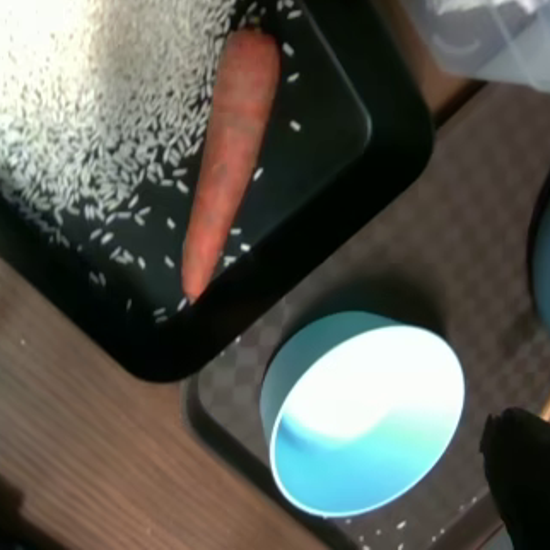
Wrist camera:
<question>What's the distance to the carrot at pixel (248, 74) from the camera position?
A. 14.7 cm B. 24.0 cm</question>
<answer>B. 24.0 cm</answer>
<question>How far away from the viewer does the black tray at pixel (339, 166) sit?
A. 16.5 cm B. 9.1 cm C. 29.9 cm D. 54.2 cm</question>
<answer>C. 29.9 cm</answer>
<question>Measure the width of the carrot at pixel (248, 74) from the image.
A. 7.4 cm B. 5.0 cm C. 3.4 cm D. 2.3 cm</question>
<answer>D. 2.3 cm</answer>
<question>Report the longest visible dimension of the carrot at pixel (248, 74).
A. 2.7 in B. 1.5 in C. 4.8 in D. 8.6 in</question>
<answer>C. 4.8 in</answer>
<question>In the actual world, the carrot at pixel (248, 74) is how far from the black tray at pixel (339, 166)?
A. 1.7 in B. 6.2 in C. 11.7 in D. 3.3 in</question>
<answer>D. 3.3 in</answer>
